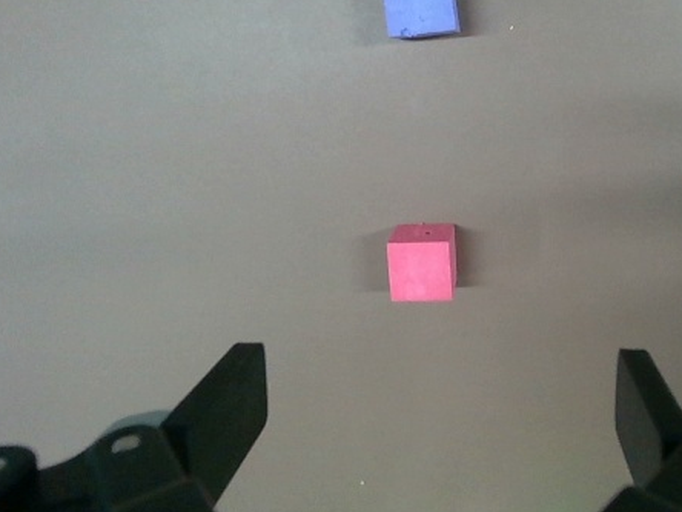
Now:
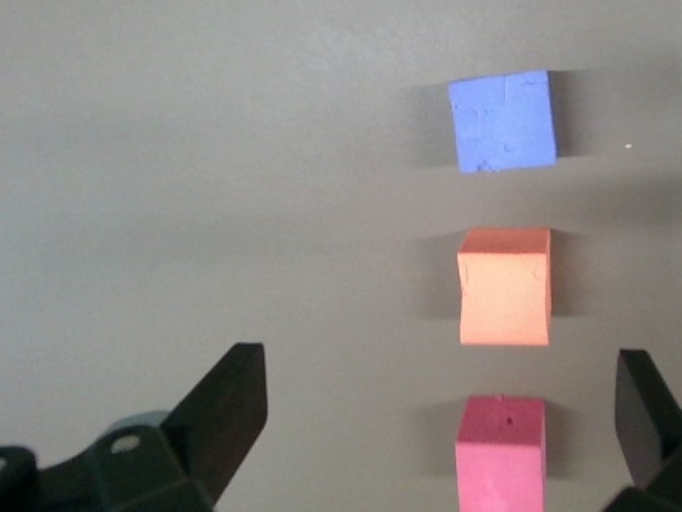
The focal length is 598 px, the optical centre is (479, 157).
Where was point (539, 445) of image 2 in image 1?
[449, 241]
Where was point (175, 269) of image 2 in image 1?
[164, 133]
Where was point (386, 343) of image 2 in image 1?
[334, 185]
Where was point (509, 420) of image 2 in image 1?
[427, 233]
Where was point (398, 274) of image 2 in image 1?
[343, 130]
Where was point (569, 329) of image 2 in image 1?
[472, 168]
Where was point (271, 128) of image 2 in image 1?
[243, 16]
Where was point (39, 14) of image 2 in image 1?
out of view
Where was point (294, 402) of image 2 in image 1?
[261, 237]
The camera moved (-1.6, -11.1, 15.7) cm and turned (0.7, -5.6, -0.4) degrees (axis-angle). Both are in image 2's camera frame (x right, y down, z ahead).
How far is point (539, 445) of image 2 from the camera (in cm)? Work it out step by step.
In image 1: (449, 241)
Lens distortion: small
Without the rotation = (449, 241) rotated by (-0.7, 5.6, 0.4) degrees = (507, 248)
Parallax in y = 248 - 445 = -197 px
Pixels from centre = 248 - 157 = 91 px
Depth = (focal length * move down - pixels from centre * move ahead) / parallax = (598 * (-11.1) - 91 * 15.7) / (-197) = (-6637.8 - 1428.7) / (-197) = -8066.5 / (-197) = 40.9 cm
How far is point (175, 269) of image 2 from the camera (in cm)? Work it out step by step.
In image 1: (164, 133)
Lens distortion: small
Without the rotation = (164, 133) rotated by (-0.7, 5.6, 0.4) degrees = (235, 139)
Parallax in y = 139 - 269 = -130 px
Pixels from centre = 139 - 157 = -18 px
Depth = (focal length * move down - pixels from centre * move ahead) / parallax = (598 * (-11.1) - (-18) * 15.7) / (-130) = (-6637.8 - (-282.6)) / (-130) = -6355.2 / (-130) = 48.9 cm
